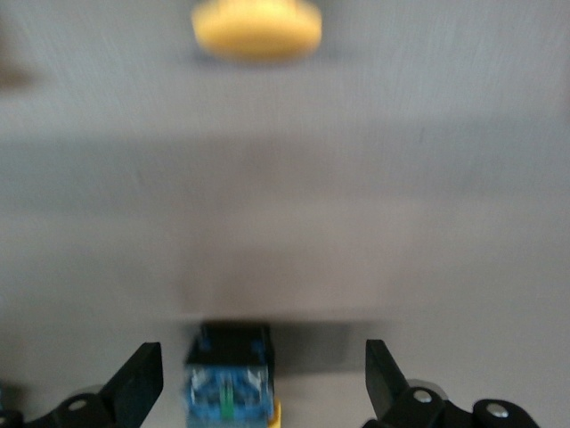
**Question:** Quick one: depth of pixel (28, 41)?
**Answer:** around 12.2 cm

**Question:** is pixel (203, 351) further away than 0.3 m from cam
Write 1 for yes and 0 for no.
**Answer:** 0

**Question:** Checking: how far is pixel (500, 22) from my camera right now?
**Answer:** around 12.2 cm

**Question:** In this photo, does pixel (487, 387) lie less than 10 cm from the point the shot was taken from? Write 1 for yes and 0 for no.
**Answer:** 0

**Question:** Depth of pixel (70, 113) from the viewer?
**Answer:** around 12.9 cm

